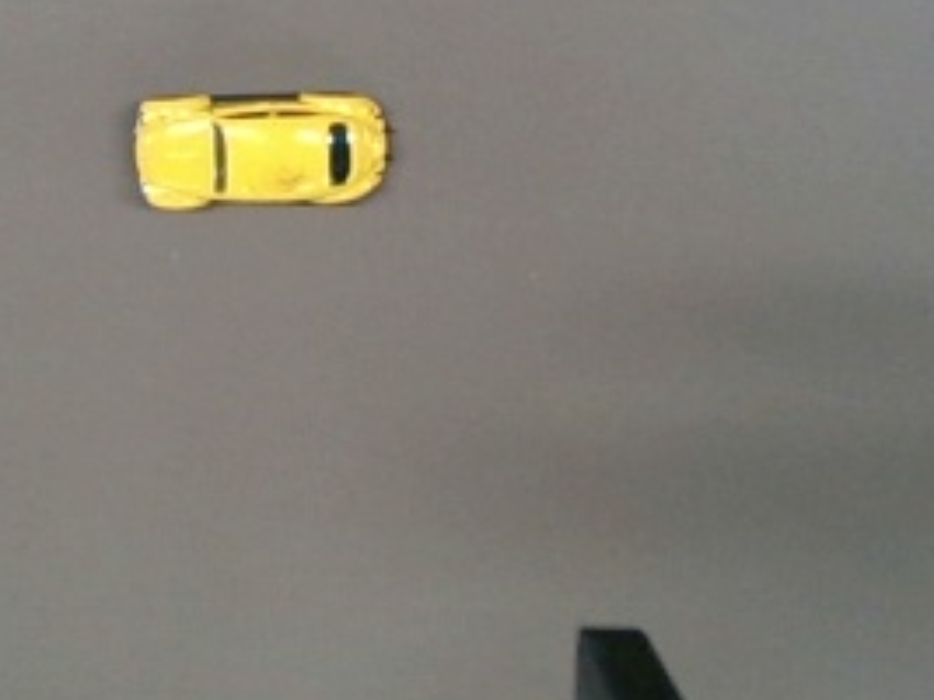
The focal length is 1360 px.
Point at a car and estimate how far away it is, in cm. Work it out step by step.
Location: (257, 152)
Endpoints: (134, 154), (390, 154)
Size in pixels = 390 - 134 = 256 px
True size ≈ 10.7 cm
Distance = focal length · true size / size in pixels = 1360 · 10.7 / 256 = 56.8 cm
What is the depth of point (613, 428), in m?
0.604
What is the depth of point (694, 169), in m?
0.583
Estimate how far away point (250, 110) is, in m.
0.568
